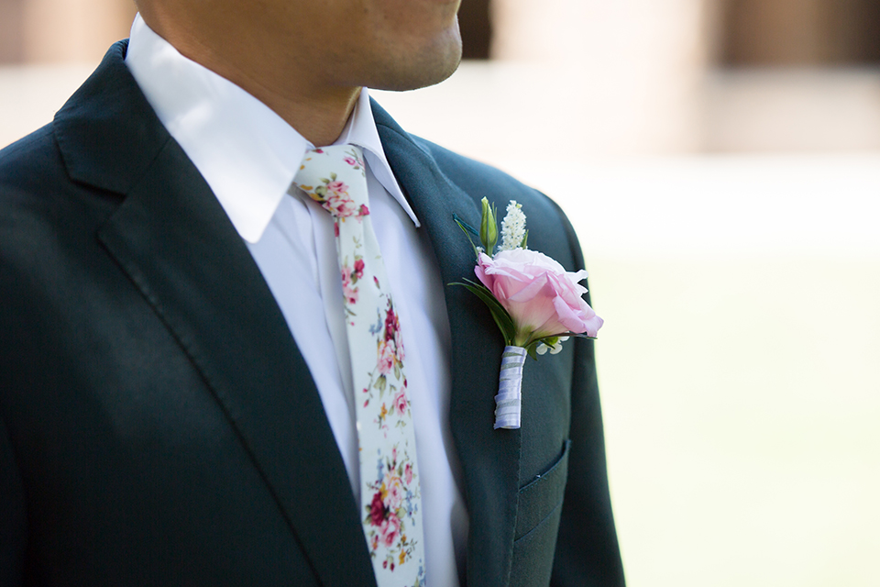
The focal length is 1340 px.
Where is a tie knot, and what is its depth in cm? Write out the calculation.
Pixel: (335, 180)
Edge pixels: (309, 150), (367, 215)
Apparent span = √((367 − 309)² + (215 − 150)²) = 87 px
Real span ≈ 4.0 cm
Distance from the camera = focal length × real span / apparent span = 1340 × 4.0 / 87 = 61.6 cm
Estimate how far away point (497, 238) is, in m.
0.700
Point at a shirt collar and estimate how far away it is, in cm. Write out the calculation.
Pixel: (238, 133)
Edge pixels: (126, 61), (417, 224)
Apparent span = √((417 − 126)² + (224 − 61)²) = 334 px
Real span ≈ 15.2 cm
Distance from the camera = focal length × real span / apparent span = 1340 × 15.2 / 334 = 61.0 cm
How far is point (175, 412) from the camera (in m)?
0.565
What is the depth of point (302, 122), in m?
0.639
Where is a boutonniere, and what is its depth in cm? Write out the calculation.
Pixel: (524, 301)
Edge pixels: (511, 200), (519, 426)
Apparent span = √((519 − 511)² + (426 − 200)²) = 226 px
Real span ≈ 11.0 cm
Distance from the camera = focal length × real span / apparent span = 1340 × 11.0 / 226 = 65.2 cm
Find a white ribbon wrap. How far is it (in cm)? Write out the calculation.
Pixel: (510, 389)
Edge pixels: (506, 427), (514, 347)
Apparent span = √((514 − 506)² + (427 − 347)²) = 80 px
Real span ≈ 3.9 cm
Distance from the camera = focal length × real span / apparent span = 1340 × 3.9 / 80 = 65.3 cm
